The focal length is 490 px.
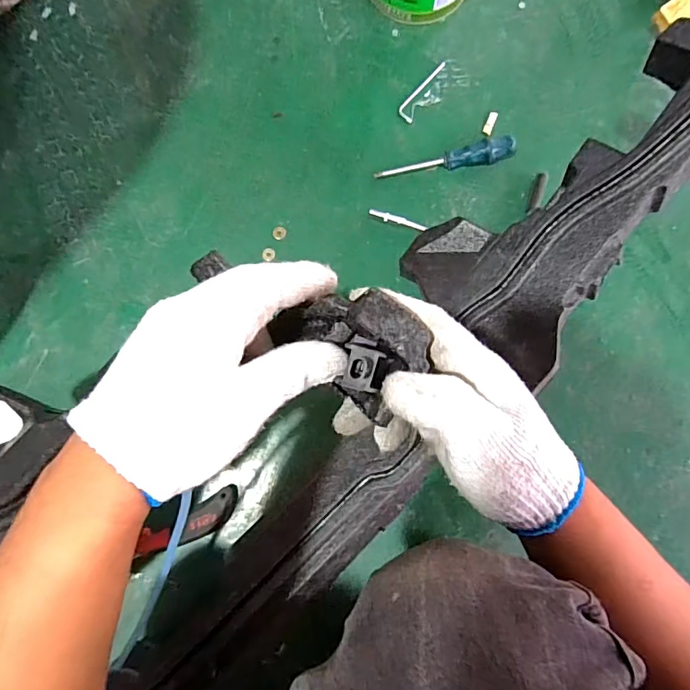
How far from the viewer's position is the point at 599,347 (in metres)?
0.652

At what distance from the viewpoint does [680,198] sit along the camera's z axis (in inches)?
26.61

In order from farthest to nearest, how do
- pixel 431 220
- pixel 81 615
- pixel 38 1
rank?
1. pixel 38 1
2. pixel 431 220
3. pixel 81 615

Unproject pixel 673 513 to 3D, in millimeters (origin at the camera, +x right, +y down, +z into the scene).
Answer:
(414, 212, 612)

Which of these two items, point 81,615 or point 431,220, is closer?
point 81,615

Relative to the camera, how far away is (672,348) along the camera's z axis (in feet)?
2.120

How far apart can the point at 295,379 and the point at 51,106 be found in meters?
0.724

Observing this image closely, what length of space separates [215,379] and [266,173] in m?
0.519

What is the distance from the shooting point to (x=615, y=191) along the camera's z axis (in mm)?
499

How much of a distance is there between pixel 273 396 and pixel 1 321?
0.616 metres

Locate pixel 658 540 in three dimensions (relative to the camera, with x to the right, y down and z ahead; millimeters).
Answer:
(395, 245, 611)

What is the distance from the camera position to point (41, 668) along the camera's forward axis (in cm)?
21.1

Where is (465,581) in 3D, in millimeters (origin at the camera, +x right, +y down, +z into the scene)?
(56, 110, 225)

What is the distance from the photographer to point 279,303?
0.262 metres

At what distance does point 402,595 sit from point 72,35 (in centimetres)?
90.1

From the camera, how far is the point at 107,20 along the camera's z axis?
0.750m

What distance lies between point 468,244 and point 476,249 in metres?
0.012

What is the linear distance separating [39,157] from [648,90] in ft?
2.903

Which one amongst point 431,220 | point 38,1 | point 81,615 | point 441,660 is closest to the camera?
point 441,660

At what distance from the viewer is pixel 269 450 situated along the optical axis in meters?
0.644

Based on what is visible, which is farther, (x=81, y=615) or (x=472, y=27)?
(x=472, y=27)

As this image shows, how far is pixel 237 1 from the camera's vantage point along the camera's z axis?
0.750 m

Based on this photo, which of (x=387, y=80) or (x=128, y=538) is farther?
(x=387, y=80)
